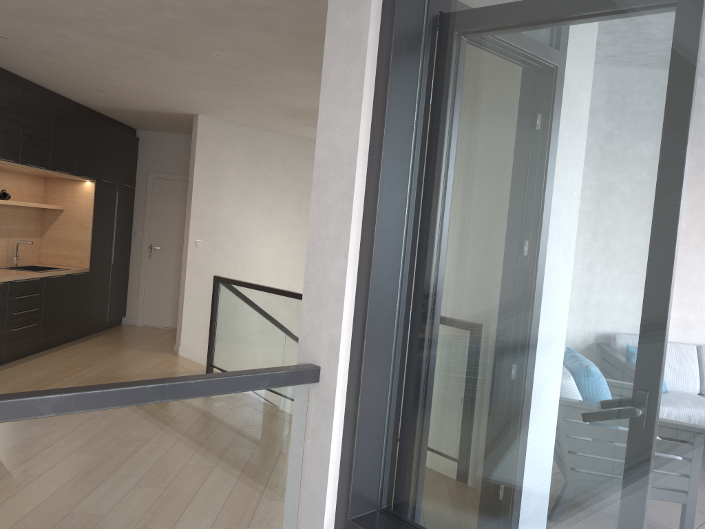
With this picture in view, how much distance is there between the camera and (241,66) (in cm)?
457

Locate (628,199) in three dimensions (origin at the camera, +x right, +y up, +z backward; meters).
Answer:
(0.63, 0.15, -1.39)

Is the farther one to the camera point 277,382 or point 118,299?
point 118,299

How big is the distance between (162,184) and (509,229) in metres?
7.51

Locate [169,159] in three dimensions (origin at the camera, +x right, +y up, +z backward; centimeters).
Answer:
(-252, 144, -840)

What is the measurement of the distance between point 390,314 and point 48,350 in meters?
5.77

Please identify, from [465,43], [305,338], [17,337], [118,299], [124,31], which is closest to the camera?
[465,43]

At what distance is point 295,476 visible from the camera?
6.22 ft

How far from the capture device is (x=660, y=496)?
1321mm

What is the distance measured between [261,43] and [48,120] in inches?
127

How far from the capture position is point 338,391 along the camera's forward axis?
185 centimetres

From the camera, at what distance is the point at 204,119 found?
682cm

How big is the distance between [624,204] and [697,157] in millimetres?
175

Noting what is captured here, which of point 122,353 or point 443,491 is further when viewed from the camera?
point 122,353

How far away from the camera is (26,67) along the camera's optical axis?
5260mm

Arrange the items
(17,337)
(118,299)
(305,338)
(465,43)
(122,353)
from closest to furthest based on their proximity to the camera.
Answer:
1. (465,43)
2. (305,338)
3. (17,337)
4. (122,353)
5. (118,299)

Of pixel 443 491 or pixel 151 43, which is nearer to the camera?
pixel 443 491

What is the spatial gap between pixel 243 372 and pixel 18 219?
6114mm

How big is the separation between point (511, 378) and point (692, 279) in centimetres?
51

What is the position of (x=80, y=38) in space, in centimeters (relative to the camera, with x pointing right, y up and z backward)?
(-188, 156, -421)

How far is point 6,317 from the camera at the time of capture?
568 centimetres

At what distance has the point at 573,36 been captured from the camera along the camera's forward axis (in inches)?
59.2

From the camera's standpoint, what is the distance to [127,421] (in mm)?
1506
